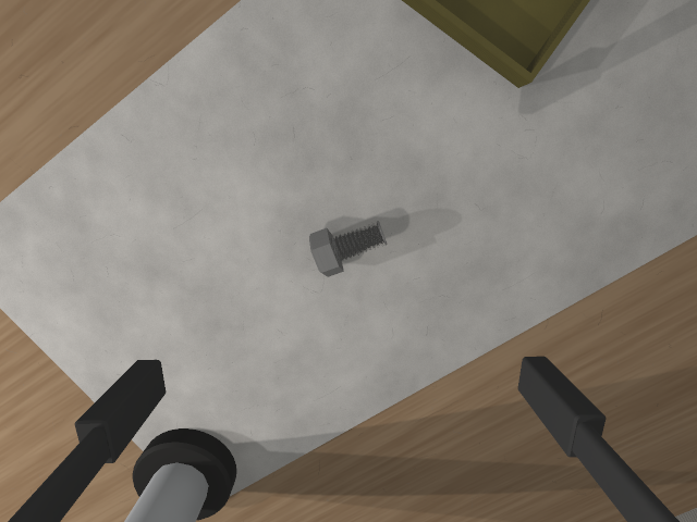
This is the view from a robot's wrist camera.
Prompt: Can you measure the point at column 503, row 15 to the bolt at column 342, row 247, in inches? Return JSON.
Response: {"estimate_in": 7.4}

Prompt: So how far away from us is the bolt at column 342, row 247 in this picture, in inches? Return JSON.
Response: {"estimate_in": 10.5}

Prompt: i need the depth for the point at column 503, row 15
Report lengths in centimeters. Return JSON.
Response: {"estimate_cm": 24.1}

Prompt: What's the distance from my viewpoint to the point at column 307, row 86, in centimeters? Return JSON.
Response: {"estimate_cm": 25.7}

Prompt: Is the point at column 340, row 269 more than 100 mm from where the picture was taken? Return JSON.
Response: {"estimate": true}

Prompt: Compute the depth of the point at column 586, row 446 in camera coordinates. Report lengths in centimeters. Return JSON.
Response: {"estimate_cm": 8.3}

